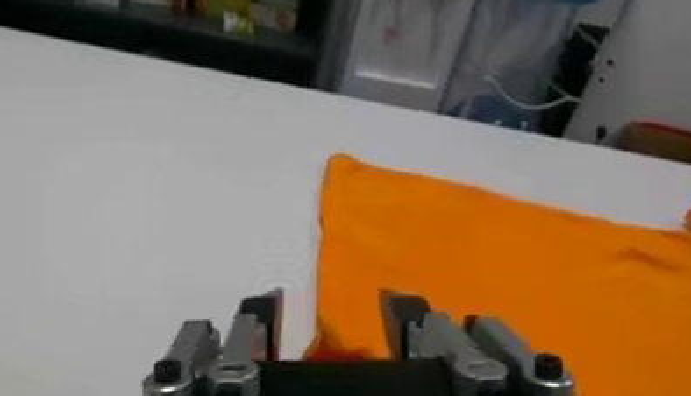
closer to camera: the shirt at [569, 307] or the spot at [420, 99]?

the shirt at [569, 307]

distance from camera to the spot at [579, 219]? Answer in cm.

roughly 48.4 cm

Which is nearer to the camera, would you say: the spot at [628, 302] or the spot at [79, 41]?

the spot at [628, 302]

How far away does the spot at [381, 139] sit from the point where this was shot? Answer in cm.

roughly 53.1 cm

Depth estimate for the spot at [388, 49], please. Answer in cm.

roughly 159.5 cm

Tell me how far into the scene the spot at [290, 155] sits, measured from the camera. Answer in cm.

roughly 47.2 cm

